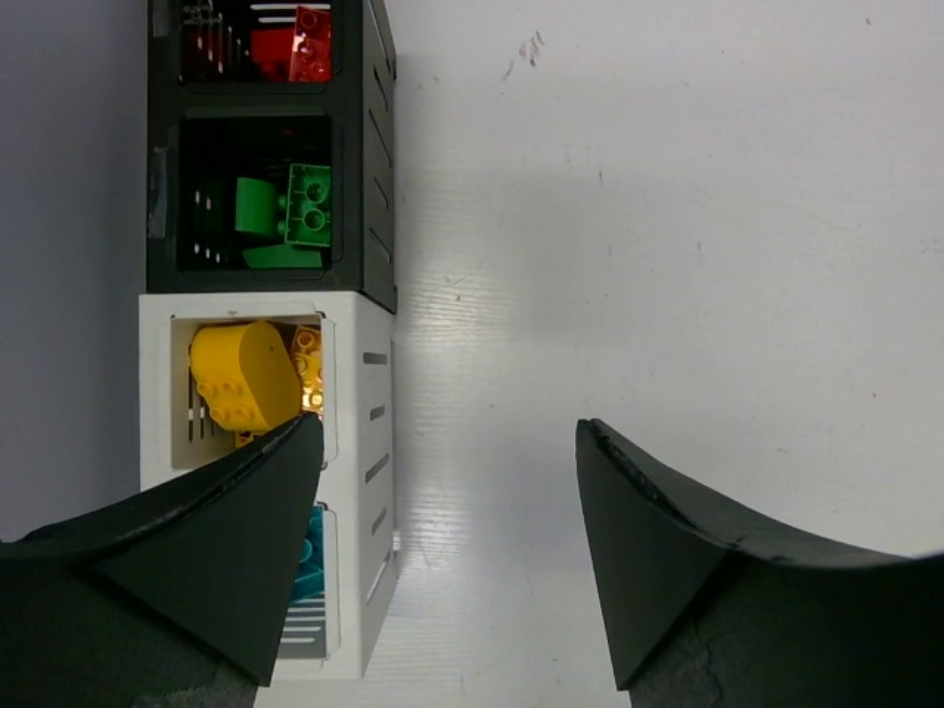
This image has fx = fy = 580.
> In gripper-forward terms, how far away is the white bin at pixel x=362, y=487 from the tips?
A. 2.0 inches
B. 1.2 inches
A.
> Would you say the white bin at pixel x=362, y=487 is left or right of the gripper?
A. right
B. left
B.
